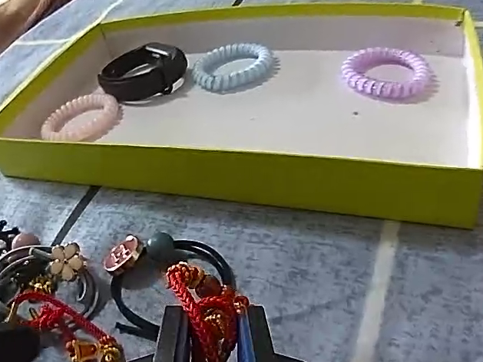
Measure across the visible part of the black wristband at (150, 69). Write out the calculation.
Actual size ≈ 6.2 cm
Edges: (98, 83), (186, 61)
Apparent size = sqrt((186 - 98)^2 + (83 - 61)^2) = 91 px
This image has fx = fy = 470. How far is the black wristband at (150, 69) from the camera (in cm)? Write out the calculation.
Depth = focal length * actual size / apparent size = 470 * 6.2 / 91 = 32.0 cm
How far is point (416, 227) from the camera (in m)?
0.183
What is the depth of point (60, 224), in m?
0.243
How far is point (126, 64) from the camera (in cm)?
34.1
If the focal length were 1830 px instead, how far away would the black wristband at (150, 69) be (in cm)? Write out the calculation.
Depth = focal length * actual size / apparent size = 1830 * 6.2 / 91 = 124.7 cm
